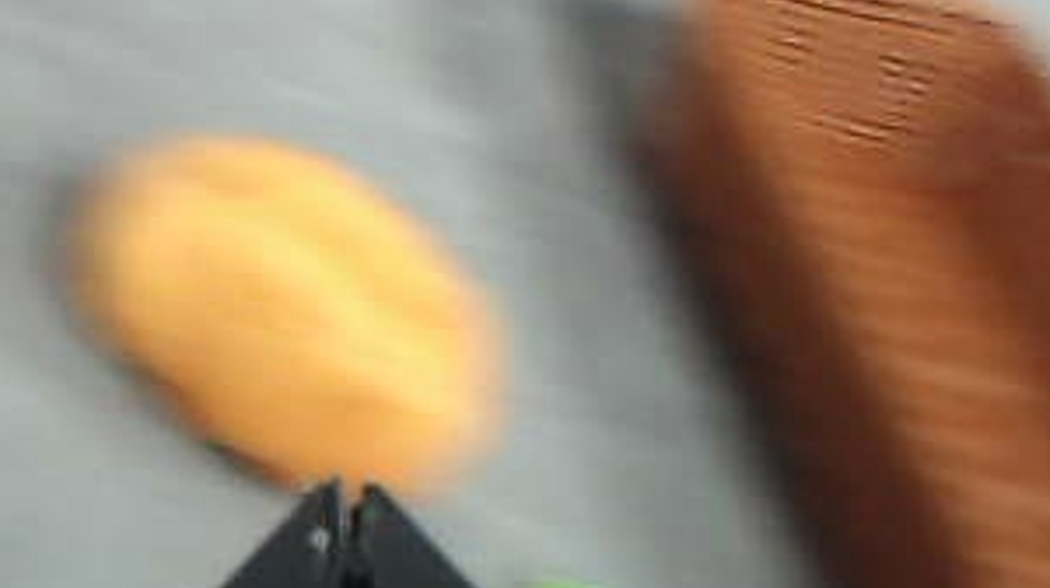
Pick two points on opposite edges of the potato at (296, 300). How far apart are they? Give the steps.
Real size ≈ 6.4 cm
Edges: (194, 428), (382, 193)
Size in pixels = √((382 − 194)² + (428 − 193)²) = 301 px
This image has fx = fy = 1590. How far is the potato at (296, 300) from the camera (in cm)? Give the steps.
Distance from the camera = focal length × real size ÷ size in pixels = 1590 × 6.4 ÷ 301 = 33.8 cm
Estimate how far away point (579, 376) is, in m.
0.420
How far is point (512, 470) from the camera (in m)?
0.385
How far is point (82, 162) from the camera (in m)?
0.379
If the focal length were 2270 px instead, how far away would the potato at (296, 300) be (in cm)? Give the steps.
Distance from the camera = focal length × real size ÷ size in pixels = 2270 × 6.4 ÷ 301 = 48.3 cm
